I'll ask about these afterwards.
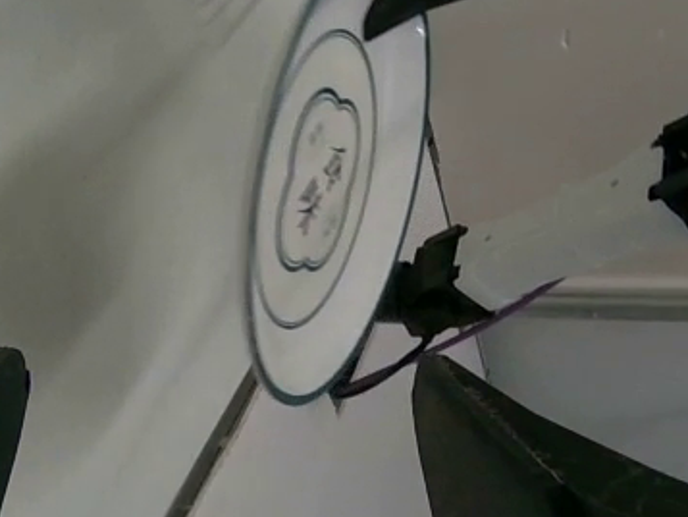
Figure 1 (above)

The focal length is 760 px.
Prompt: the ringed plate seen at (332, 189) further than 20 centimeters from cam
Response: yes

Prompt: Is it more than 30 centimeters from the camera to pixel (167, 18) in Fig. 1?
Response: yes

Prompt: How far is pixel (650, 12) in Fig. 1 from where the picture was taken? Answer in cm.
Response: 81.7 centimeters

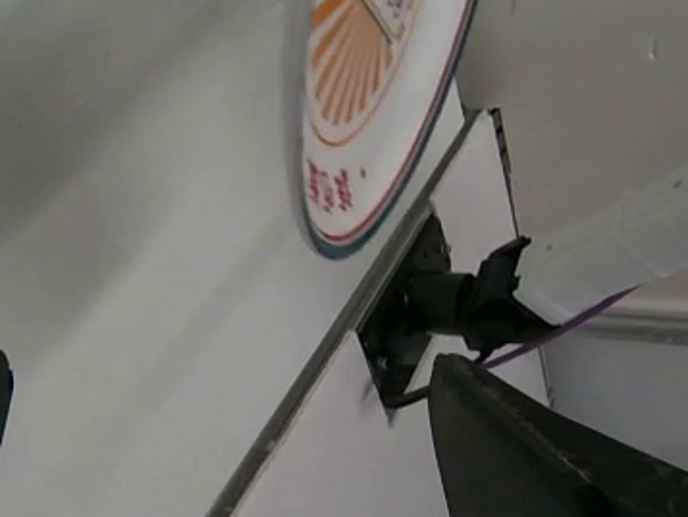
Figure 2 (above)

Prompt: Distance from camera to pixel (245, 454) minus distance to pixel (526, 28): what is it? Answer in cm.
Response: -32.0 centimeters

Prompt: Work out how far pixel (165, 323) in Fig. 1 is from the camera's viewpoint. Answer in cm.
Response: 51.5 centimeters

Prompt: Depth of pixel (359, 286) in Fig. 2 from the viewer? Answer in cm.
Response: 69.3 centimeters

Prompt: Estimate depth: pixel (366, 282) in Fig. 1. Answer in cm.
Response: 35.9 centimeters

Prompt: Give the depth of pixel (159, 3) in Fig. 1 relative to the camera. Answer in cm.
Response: 51.7 centimeters

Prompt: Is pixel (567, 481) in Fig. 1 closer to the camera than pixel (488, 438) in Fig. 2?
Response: yes

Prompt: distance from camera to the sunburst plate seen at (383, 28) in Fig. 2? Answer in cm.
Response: 24.3 centimeters

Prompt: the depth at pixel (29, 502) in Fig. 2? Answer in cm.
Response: 38.3 centimeters

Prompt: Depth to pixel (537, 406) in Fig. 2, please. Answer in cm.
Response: 11.4 centimeters

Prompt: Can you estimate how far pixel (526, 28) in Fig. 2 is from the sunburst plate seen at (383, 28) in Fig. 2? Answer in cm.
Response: 67.9 centimeters

